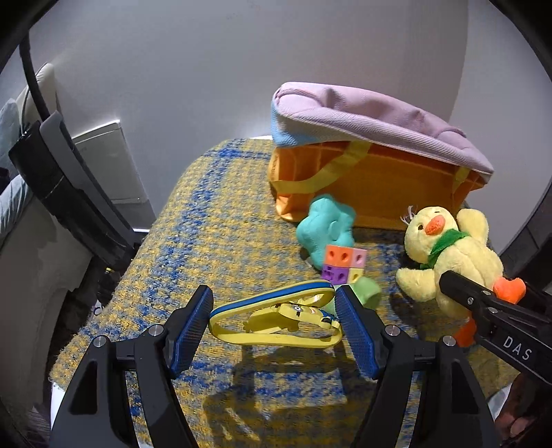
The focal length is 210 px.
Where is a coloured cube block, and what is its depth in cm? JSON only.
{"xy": [338, 276], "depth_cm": 19.3}
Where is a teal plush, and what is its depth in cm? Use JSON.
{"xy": [328, 223], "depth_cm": 21.2}
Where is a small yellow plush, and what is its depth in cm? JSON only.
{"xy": [443, 244], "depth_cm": 13.3}
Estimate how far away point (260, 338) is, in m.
0.104
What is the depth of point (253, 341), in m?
0.104
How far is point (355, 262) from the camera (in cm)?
19.9
